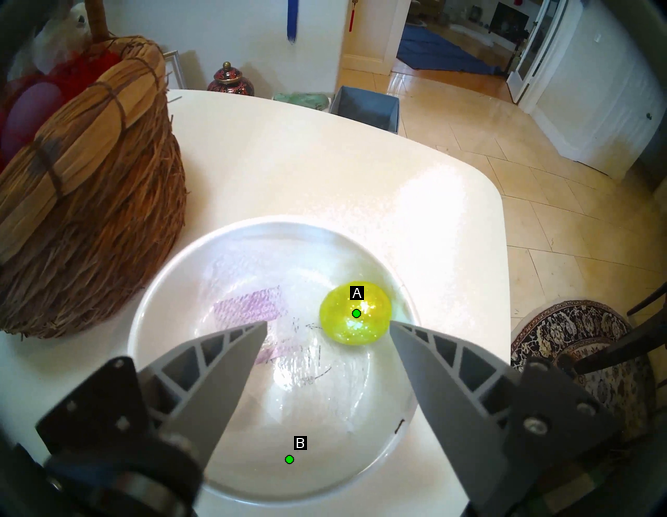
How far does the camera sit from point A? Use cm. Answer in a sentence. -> Point A sits about 12.9 cm away.
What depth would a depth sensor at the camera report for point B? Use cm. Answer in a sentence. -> It's roughly 11.3 cm from the lens.
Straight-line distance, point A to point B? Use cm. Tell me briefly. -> Roughly 8.0 cm in a straight line.
